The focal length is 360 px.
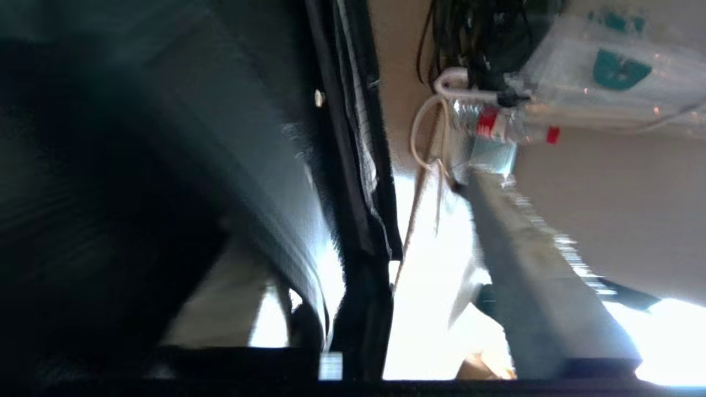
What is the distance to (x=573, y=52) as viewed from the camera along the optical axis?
0.513m

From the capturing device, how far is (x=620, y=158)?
653 mm

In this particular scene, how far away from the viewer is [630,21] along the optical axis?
49.0 cm

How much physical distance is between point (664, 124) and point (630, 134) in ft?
0.170

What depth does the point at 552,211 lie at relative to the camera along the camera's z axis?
2.353ft

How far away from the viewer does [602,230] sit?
2.244 feet

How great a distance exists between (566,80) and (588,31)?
0.071 meters

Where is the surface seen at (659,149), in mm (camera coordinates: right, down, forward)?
(555, -89, 630)

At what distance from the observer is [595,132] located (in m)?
0.667

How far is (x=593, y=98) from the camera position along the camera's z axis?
1.805 ft

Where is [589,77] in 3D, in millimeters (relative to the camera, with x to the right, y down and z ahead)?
(350, -181, 519)

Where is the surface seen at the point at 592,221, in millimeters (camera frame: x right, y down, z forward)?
(470, 46, 688)

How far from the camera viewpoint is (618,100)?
1.789 feet

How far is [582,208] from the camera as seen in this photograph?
68.9cm

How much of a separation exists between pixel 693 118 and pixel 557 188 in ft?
0.757
